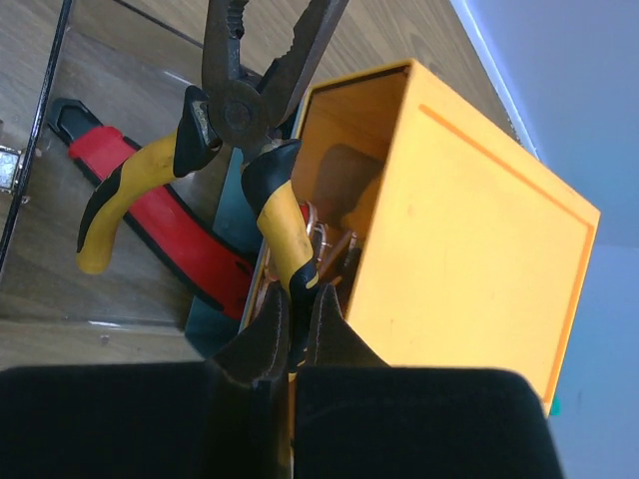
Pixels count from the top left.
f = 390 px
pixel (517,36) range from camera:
40.7 centimeters
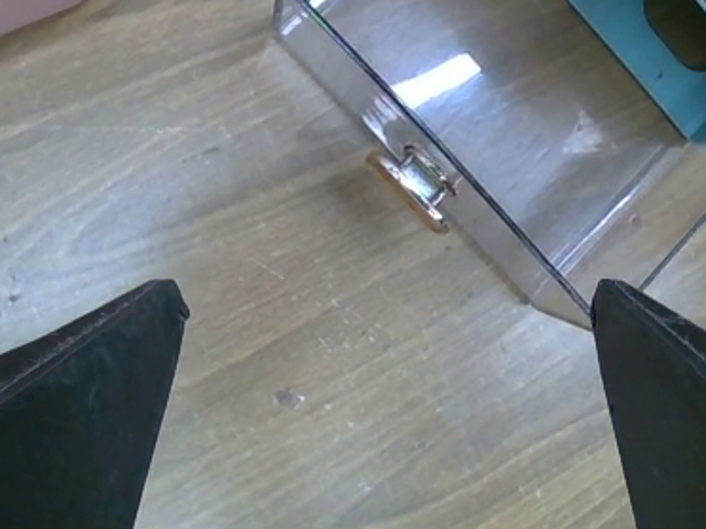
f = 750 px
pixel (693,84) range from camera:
31.3 centimeters
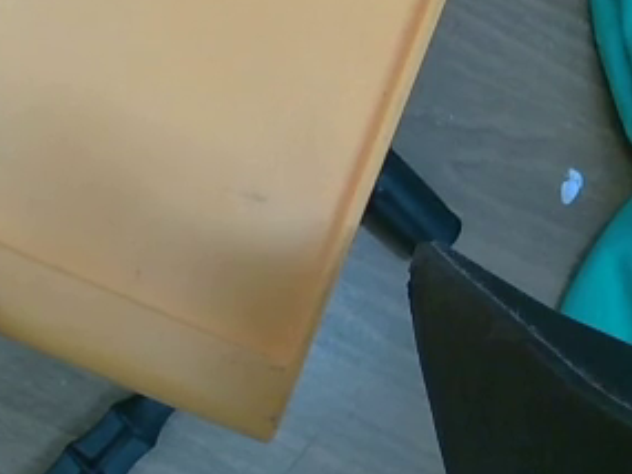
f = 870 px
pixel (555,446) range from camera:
9.4 centimeters
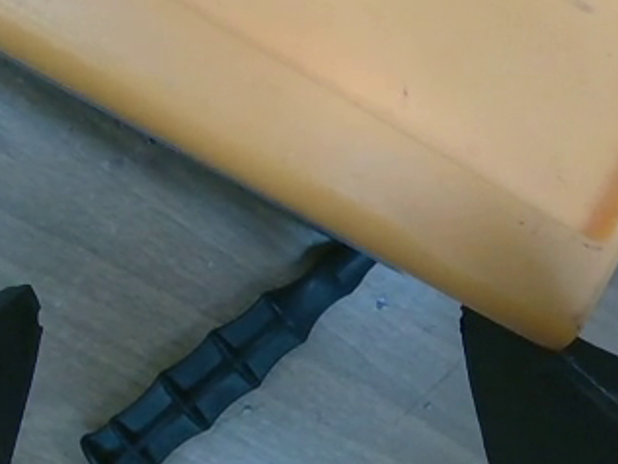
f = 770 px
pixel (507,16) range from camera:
9.8 centimeters
